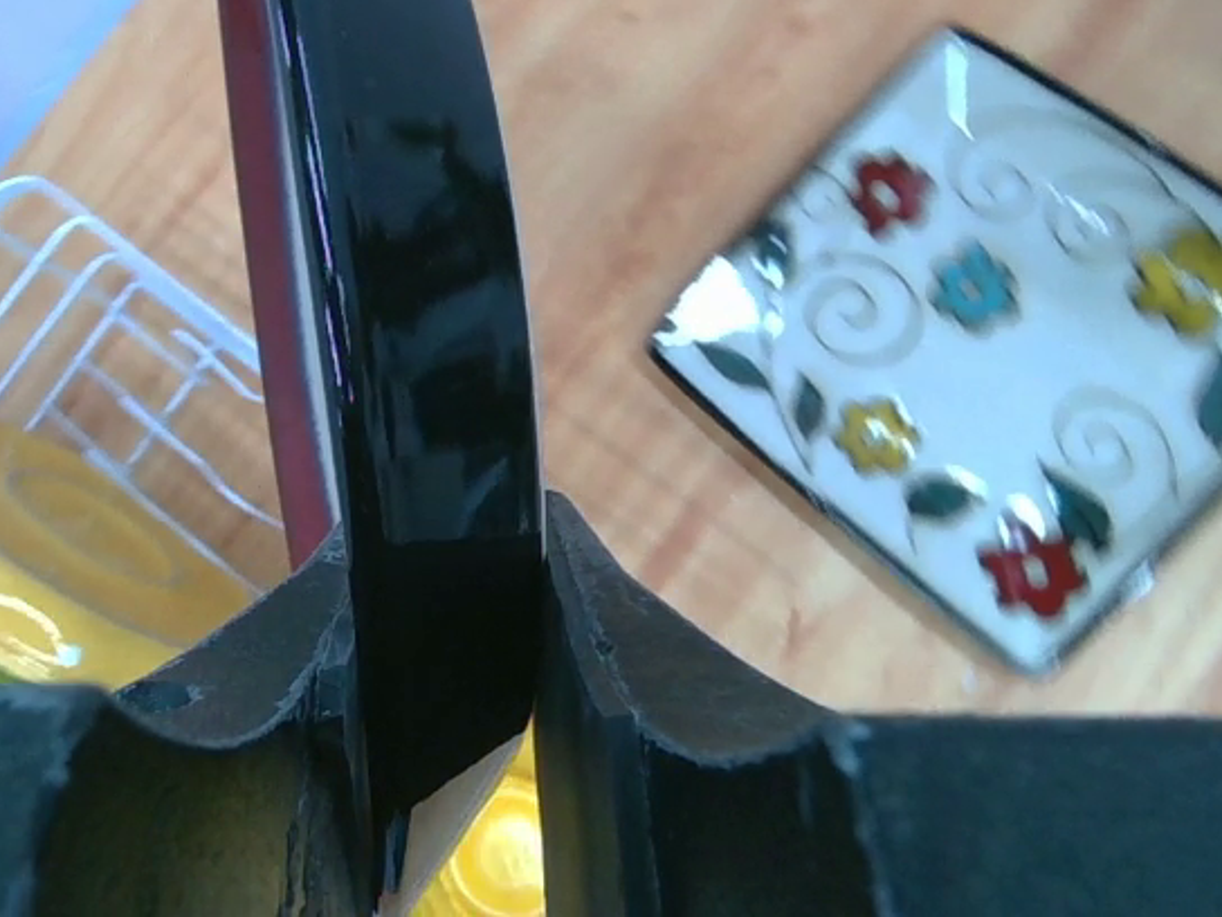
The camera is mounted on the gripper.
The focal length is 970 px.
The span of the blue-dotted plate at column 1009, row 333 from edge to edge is 21.1 cm.
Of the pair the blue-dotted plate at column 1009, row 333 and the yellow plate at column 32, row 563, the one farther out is the blue-dotted plate.
